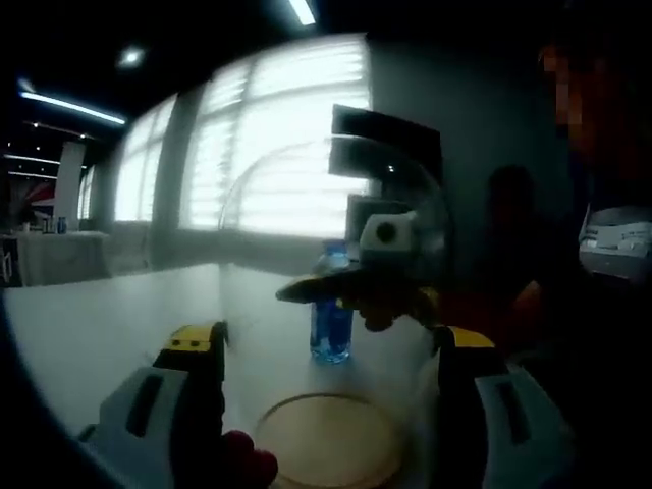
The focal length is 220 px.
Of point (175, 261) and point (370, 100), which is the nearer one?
point (370, 100)

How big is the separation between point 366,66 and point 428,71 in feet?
1.61

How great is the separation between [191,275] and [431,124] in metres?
1.57

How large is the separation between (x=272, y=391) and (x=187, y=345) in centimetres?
23.2

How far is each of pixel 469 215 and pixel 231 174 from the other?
173.2 centimetres

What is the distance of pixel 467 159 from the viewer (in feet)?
3.46

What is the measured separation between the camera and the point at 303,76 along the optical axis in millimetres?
1452

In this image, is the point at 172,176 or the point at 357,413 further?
the point at 172,176

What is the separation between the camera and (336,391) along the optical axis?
0.765ft

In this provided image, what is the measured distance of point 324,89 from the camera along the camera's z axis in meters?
1.40

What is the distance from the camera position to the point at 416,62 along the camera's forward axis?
117.0 centimetres

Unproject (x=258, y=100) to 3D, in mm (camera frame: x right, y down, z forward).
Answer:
(-653, -1202, 1559)

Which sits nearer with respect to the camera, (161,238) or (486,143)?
(486,143)

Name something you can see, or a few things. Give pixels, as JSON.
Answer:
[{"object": "blue Mizone bottle", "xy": [332, 321]}, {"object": "clear glass dome cover", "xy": [306, 234]}]

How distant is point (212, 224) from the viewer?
5.300 feet

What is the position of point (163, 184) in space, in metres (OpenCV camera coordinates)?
(-1.896, -0.574, 1.832)

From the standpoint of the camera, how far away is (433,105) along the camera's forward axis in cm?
113.1

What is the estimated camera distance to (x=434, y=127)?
3.705 feet
